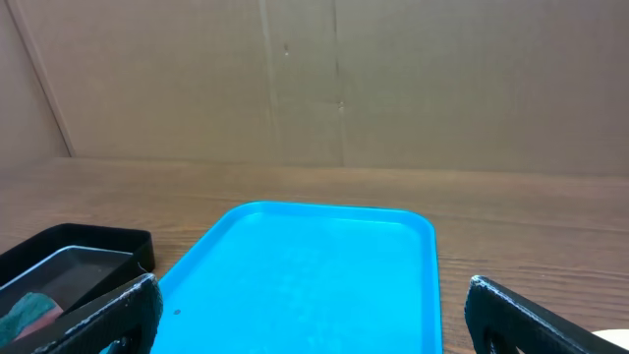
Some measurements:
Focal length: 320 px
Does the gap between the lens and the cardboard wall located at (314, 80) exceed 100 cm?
Nope.
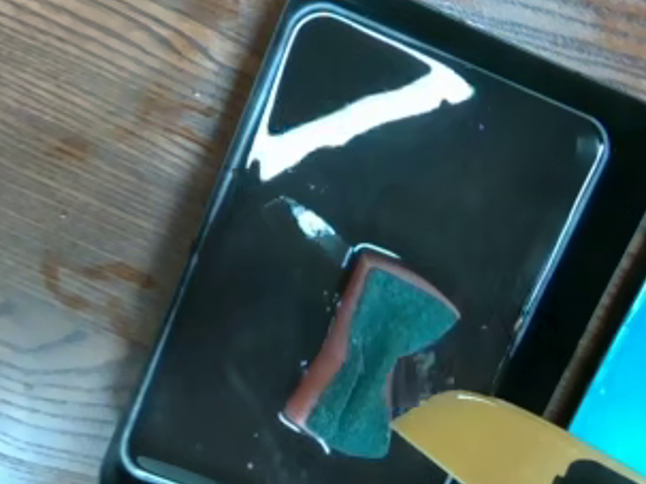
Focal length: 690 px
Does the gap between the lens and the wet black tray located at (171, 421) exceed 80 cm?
Nope.
